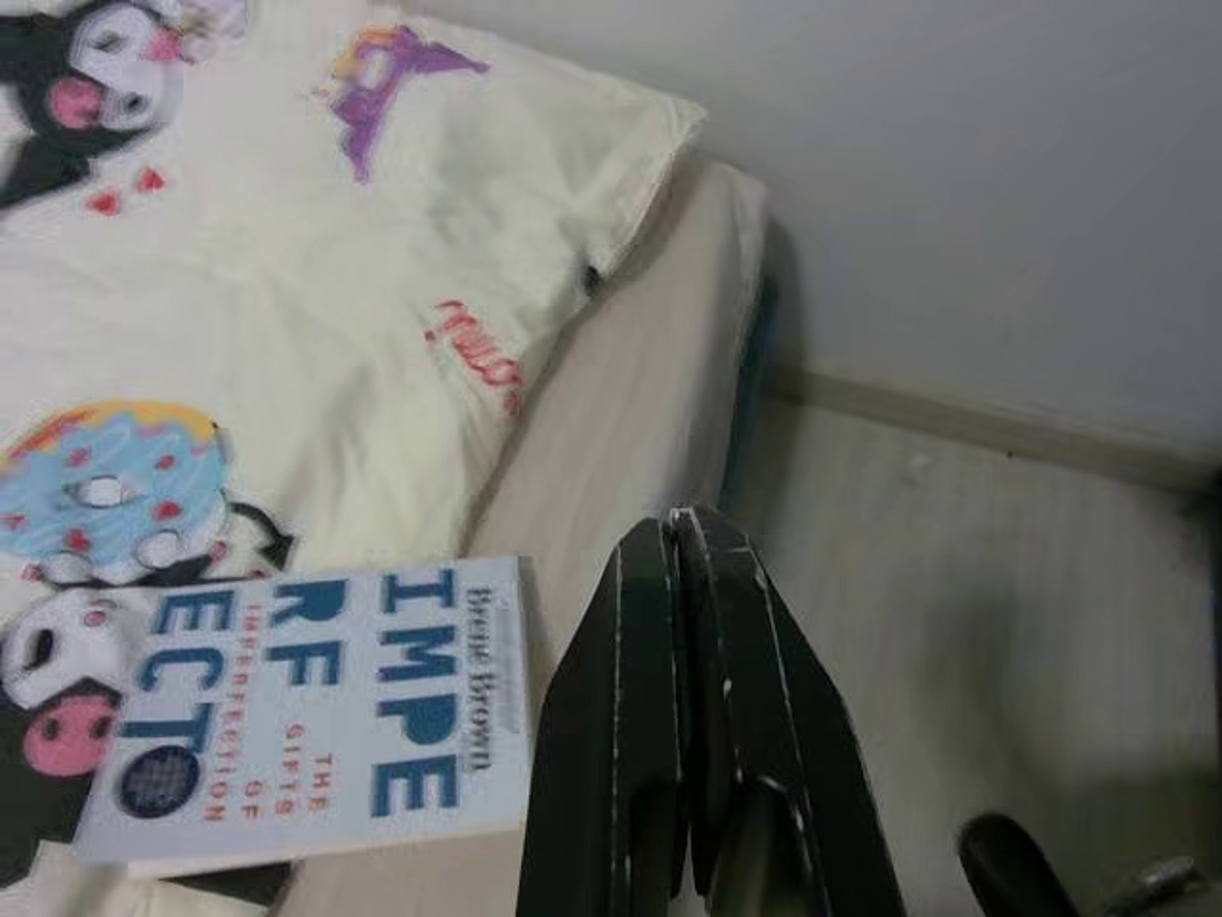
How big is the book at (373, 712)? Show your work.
Actual size ≈ 20.0 cm
Edges: (112, 737), (525, 699)
Size in the image = √((525 − 112)² + (737 − 699)²) = 415 px
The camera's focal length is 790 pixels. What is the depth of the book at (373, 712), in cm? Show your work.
Distance = focal length × actual size ÷ size in the image = 790 × 20.0 ÷ 415 = 38.1 cm
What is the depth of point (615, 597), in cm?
8.4
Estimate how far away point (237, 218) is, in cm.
53.8
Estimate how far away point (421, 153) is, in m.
0.525
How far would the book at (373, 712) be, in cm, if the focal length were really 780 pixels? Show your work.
Distance = focal length × actual size ÷ size in the image = 780 × 20.0 ÷ 415 = 37.6 cm
